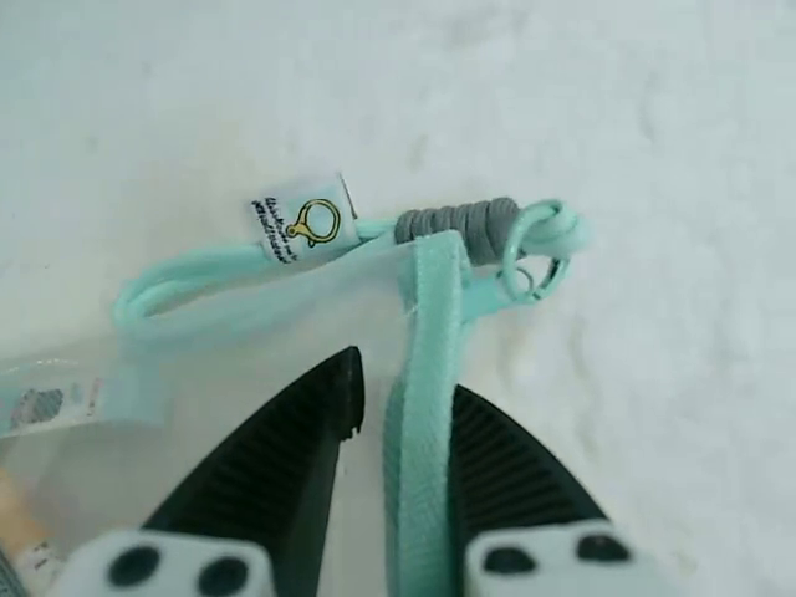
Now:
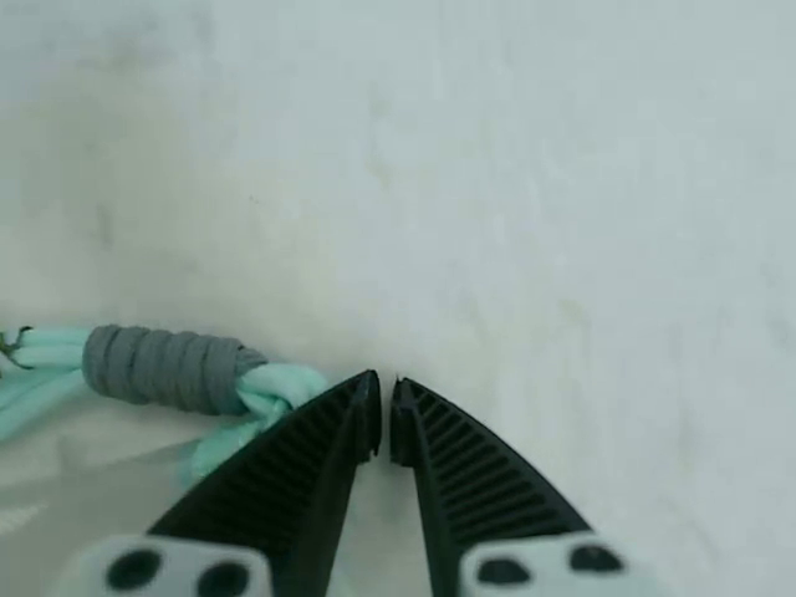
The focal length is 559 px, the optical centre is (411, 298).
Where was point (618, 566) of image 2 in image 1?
on the gripper
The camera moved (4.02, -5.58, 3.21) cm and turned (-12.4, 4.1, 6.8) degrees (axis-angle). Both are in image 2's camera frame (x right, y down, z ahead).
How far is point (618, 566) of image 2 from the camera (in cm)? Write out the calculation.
Same point in image 1: it moves with the camera, so can't triangulate
Depth by eye ≈ 7.8 cm
